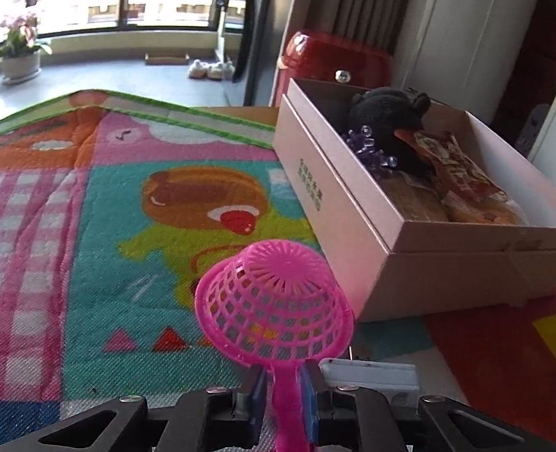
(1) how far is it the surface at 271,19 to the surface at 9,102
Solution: Somewhere around 147.0 centimetres.
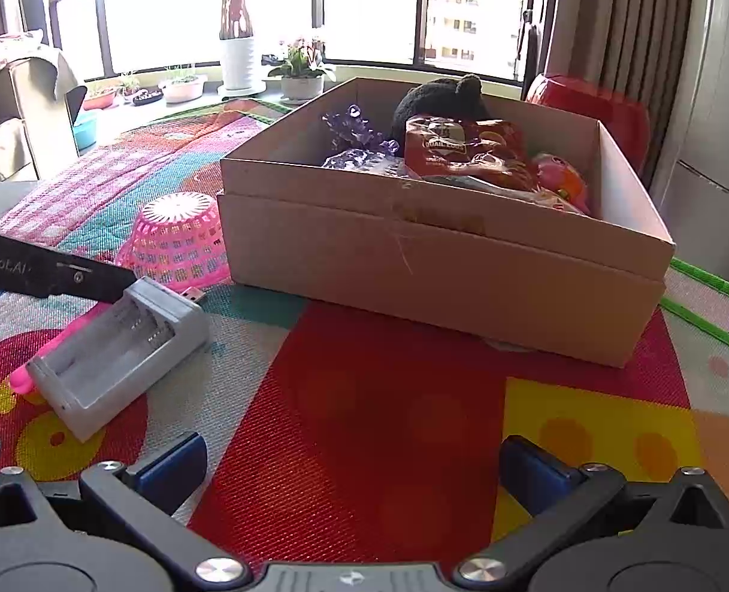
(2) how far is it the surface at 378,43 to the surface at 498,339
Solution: Somewhere around 297.9 centimetres.
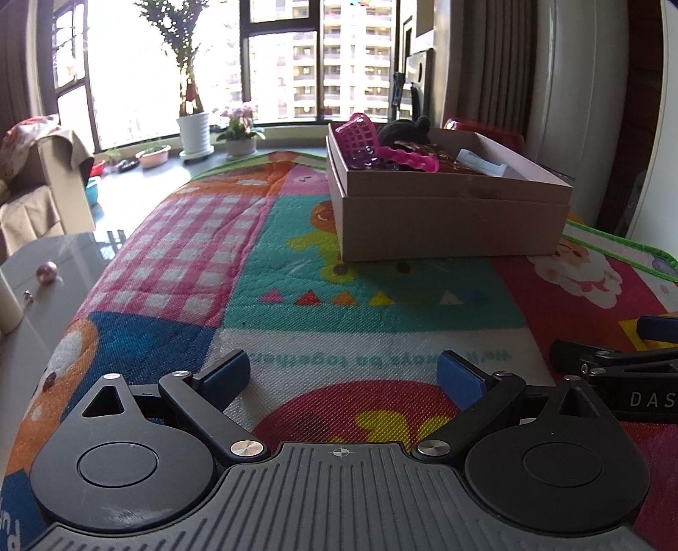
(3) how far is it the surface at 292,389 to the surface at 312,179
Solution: Somewhere around 28.9 centimetres.
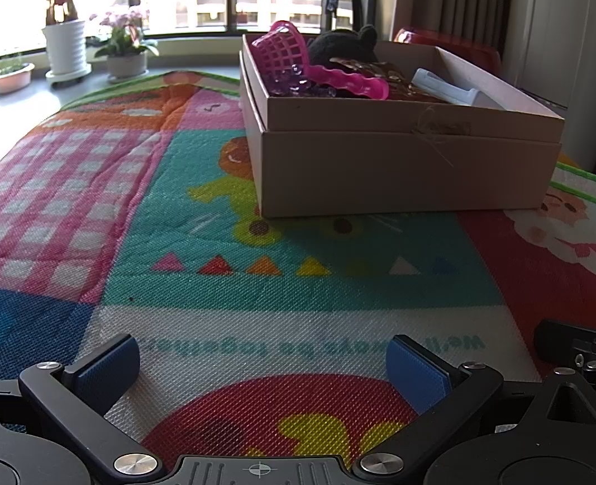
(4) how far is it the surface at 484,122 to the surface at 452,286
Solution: Somewhere around 9.6 centimetres.
